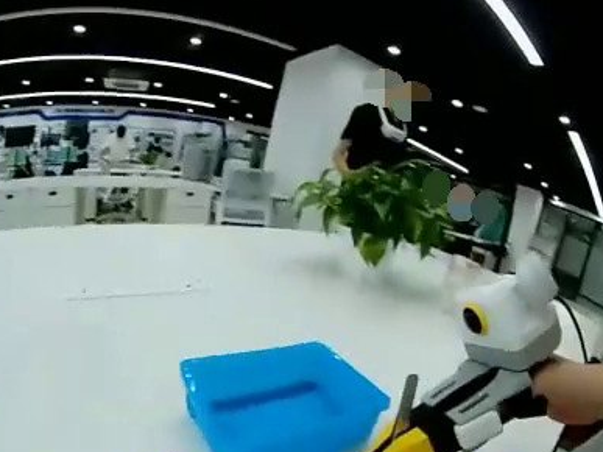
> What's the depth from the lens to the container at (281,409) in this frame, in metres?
0.297 metres
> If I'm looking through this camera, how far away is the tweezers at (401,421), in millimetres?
196 millimetres
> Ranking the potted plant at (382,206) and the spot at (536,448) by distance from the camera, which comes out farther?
the potted plant at (382,206)
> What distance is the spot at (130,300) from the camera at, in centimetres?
48.2 centimetres
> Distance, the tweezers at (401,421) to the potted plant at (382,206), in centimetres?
55.5 centimetres
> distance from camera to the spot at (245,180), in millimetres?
3030 millimetres
